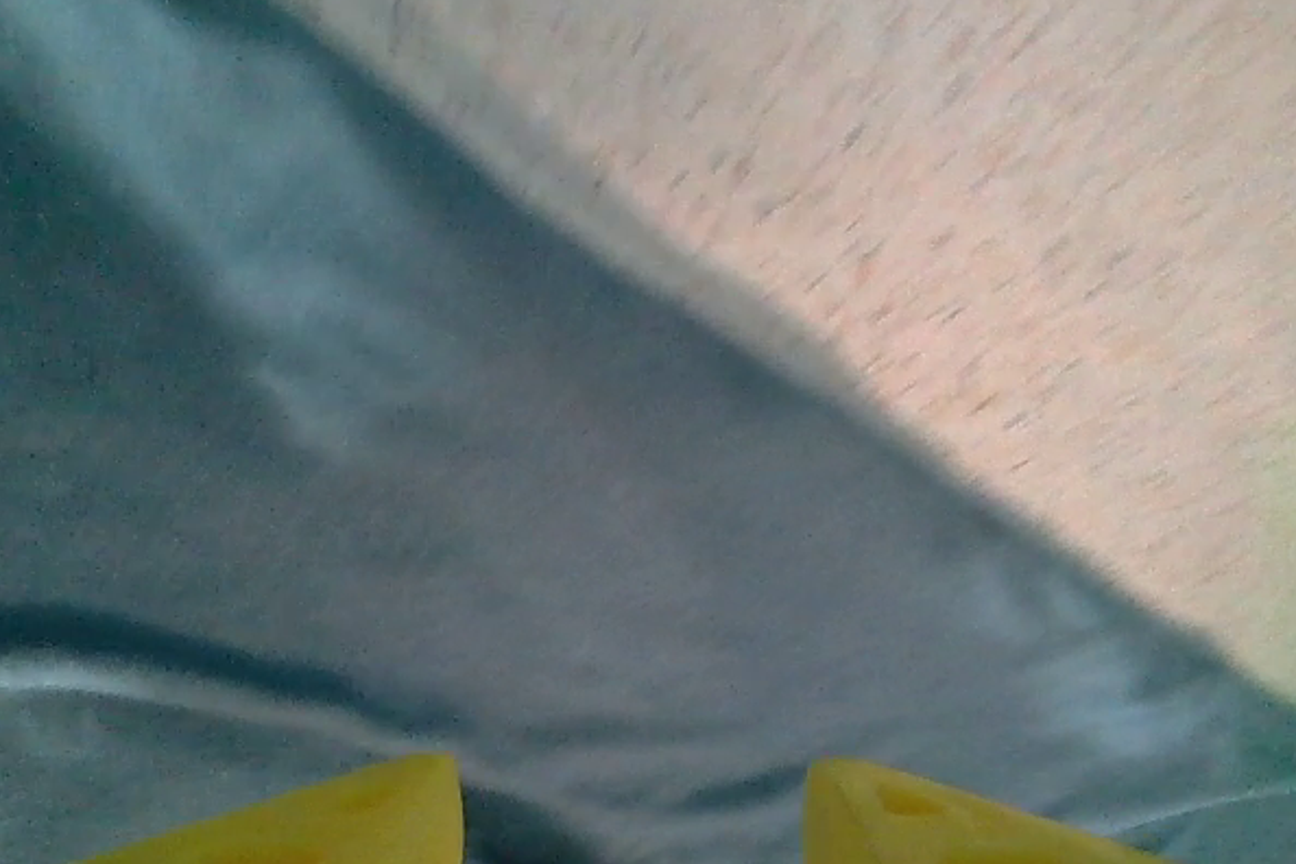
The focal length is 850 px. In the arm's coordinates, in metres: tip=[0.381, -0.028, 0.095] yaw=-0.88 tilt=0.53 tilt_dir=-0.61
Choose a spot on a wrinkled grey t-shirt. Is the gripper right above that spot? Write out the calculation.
Wrinkled grey t-shirt: pixel (468, 511)
Spot straight below the gripper: (423, 545)
Gap right in the picture ≈ 0.009 m
Gap up in the picture ≈ 0.004 m
Picture right, in the arm's axes = (cos(yaw), sin(yaw)) = (cos(-0.88), sin(-0.88)) = (0.637, -0.771)
Picture up, in the arm's axes = (-sin(yaw), cos(yaw)) = (0.771, 0.637)
Move = gap right * picture right + gap up * picture up = 0.009 * (0.637, -0.771) + 0.004 * (0.771, 0.637) = (0.009, -0.004) m
Target = tip + move = (0.381, -0.028) + (0.009, -0.004) = (0.390, -0.032) m
Distance to move = sqrt(0.009^2 + (-0.004)^2) = 0.010 m
Lined up (within 0.02 m)? 0.010 < 0.02, so yes
